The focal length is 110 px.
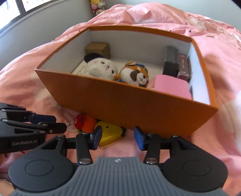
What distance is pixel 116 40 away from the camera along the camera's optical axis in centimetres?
29.8

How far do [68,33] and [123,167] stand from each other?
2.203 ft

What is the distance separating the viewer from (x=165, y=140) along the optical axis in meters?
0.089

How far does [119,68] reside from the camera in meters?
0.318

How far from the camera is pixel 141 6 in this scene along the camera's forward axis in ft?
1.612

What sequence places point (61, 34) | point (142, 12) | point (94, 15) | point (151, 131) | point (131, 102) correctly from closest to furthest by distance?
point (131, 102)
point (151, 131)
point (142, 12)
point (61, 34)
point (94, 15)

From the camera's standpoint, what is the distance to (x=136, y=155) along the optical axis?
176 millimetres

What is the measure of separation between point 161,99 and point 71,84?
12.7 cm

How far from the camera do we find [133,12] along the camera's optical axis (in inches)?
19.61

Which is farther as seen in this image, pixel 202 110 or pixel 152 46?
pixel 152 46

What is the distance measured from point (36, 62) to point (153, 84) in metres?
0.325

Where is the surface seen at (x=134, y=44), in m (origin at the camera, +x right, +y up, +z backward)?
(0.044, 0.163, -0.293)

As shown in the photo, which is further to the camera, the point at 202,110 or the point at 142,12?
the point at 142,12

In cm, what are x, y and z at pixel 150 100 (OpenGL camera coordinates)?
(3.6, 0.1, -12.5)

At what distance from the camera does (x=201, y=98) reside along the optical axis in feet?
0.476

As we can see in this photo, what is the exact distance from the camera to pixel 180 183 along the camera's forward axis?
3.6cm

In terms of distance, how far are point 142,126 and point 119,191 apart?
15.4 cm

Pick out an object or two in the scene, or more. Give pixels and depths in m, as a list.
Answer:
- white plush (100, 68): 0.217 m
- brown plush (135, 73): 0.218 m
